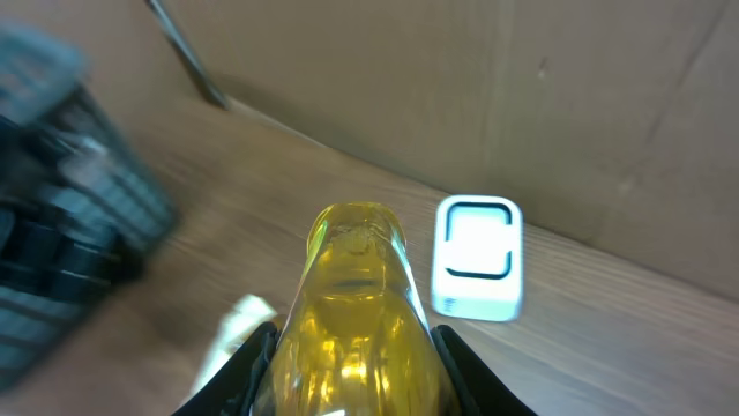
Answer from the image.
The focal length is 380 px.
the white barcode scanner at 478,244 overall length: 0.136 m
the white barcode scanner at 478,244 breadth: 0.091 m
